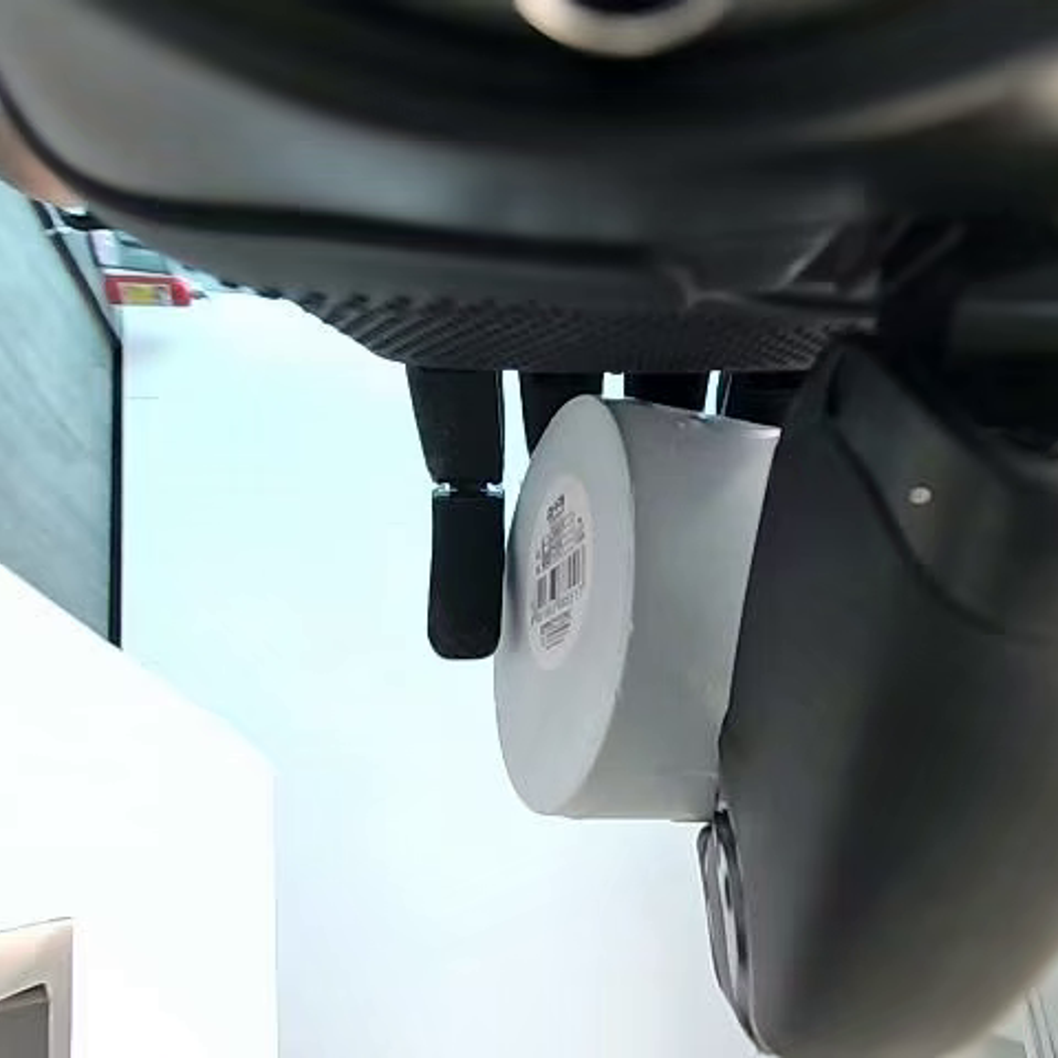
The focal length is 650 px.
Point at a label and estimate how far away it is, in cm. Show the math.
Position in the image: (560, 556)
Endpoints: (556, 667), (563, 477)
Apparent size = √((563 − 556)² + (667 − 477)²) = 190 px
Physical size ≈ 3.0 cm
Depth = focal length × physical size / apparent size = 650 × 3.0 / 190 = 10.3 cm
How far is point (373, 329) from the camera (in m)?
0.078
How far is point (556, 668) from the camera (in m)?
0.098
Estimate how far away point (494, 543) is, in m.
0.132
